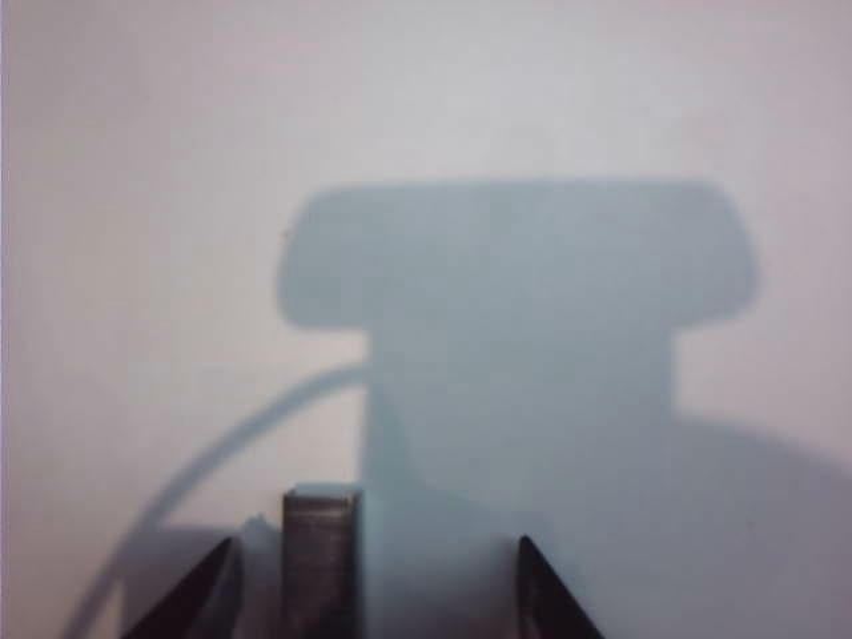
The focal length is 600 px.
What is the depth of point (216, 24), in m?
0.109
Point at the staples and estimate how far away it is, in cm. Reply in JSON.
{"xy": [320, 567], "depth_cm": 9.6}
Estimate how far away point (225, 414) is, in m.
0.105
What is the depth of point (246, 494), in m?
0.104
